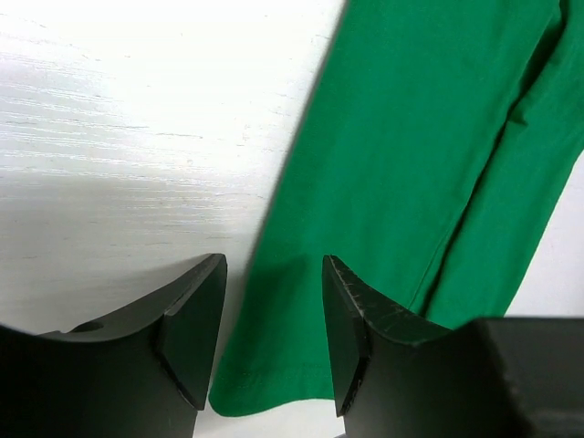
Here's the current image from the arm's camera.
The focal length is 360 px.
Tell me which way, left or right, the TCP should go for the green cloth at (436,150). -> right
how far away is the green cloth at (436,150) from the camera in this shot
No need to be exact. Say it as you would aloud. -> nineteen centimetres
